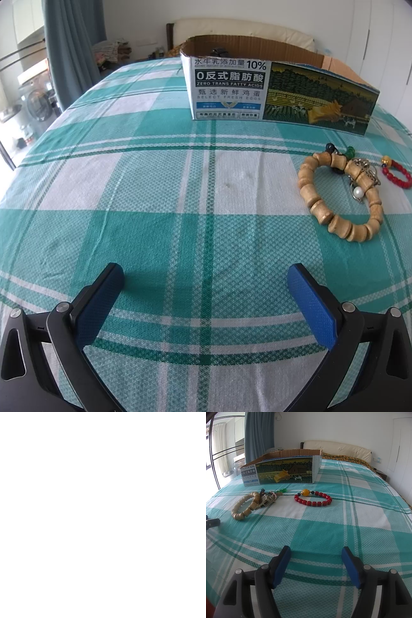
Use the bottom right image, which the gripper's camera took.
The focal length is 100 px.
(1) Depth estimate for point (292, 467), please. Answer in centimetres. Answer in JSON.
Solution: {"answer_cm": 24.8}
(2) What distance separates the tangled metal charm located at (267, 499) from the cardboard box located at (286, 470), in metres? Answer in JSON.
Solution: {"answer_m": 0.116}
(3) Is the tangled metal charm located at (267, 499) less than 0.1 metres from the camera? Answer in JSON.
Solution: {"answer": false}
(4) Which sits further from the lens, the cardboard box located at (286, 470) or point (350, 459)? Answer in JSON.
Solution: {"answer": "point (350, 459)"}
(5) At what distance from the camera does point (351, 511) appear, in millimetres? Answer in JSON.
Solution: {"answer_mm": 178}
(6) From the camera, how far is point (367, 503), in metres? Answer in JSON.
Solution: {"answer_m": 0.200}
